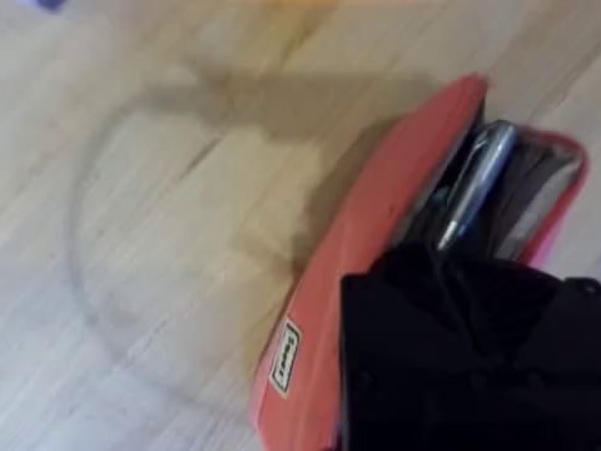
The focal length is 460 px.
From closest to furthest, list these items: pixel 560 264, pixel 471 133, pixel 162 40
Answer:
pixel 471 133 < pixel 162 40 < pixel 560 264

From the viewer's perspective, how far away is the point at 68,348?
0.27 metres

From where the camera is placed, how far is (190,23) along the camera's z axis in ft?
0.86

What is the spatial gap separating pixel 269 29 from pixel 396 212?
0.14m

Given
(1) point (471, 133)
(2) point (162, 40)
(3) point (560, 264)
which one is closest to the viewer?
(1) point (471, 133)

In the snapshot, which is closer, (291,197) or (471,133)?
(471,133)

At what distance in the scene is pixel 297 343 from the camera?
220 millimetres

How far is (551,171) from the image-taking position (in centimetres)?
19.6

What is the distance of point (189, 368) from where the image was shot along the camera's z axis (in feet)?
0.91

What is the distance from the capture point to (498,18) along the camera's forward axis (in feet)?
0.90

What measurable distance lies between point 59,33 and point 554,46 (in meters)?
0.29

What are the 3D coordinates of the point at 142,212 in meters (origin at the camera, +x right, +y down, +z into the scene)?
(-0.090, -0.007, 0.268)

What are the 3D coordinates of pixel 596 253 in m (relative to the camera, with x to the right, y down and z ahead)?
(0.195, 0.019, 0.287)

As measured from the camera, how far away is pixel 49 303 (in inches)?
10.58

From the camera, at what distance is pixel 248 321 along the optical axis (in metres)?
0.28

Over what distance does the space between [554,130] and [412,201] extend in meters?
0.15

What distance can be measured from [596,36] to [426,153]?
0.600 ft

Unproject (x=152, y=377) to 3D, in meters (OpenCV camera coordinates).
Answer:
(-0.087, 0.090, 0.276)

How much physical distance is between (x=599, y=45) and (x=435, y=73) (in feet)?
0.36

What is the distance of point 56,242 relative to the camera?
0.27 meters

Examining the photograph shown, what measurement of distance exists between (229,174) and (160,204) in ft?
0.14

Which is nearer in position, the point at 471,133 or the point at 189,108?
the point at 471,133

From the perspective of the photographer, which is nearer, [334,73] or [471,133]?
[471,133]
